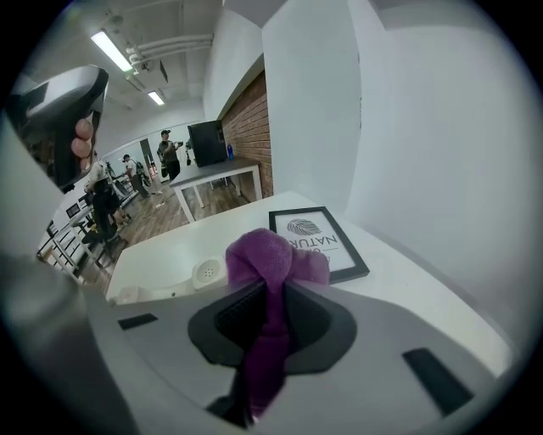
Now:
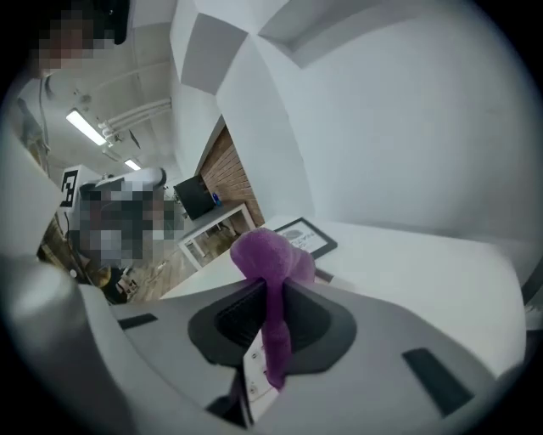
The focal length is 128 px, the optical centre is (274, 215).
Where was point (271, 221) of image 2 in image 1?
[282, 196]
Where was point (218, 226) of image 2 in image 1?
[225, 181]
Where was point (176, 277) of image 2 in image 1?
[170, 221]
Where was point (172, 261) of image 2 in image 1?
[171, 203]
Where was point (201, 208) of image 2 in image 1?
[211, 157]
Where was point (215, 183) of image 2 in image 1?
[233, 135]
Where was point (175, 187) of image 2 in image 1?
[189, 127]
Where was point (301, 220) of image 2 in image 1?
[322, 210]
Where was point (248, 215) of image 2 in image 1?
[258, 179]
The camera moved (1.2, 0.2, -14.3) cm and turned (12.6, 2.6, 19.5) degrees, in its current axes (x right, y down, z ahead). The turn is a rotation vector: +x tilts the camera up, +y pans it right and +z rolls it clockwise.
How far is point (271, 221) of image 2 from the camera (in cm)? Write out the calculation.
In image 1: (282, 196)
Lens distortion: small
Without the rotation = (282, 196) rotated by (-12.6, -2.6, -19.5) degrees = (274, 223)
Disparity in x = 274 - 271 = 3 px, too small to triangulate
Depth by eye: about 57.6 cm
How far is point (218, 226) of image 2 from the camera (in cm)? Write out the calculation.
In image 1: (225, 181)
Lens distortion: small
Without the rotation = (225, 181) rotated by (-12.6, -2.6, -19.5) degrees = (215, 228)
Disparity in x = 215 - 218 = -3 px, too small to triangulate
Depth by eye: about 322.3 cm
